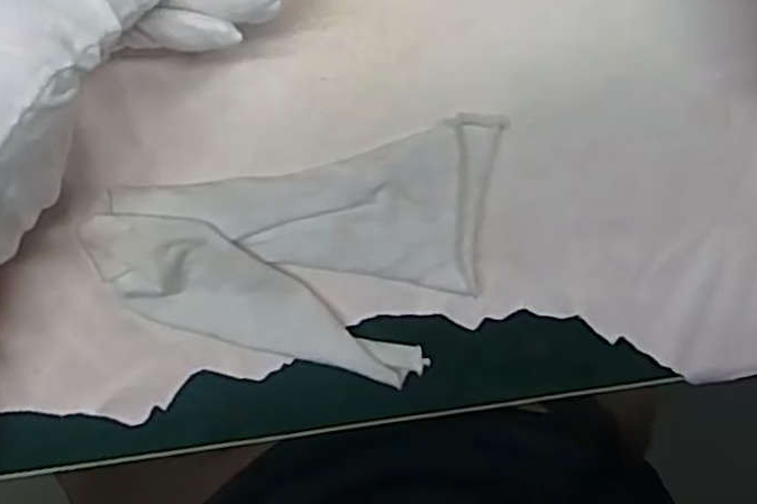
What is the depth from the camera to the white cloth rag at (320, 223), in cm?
27.4
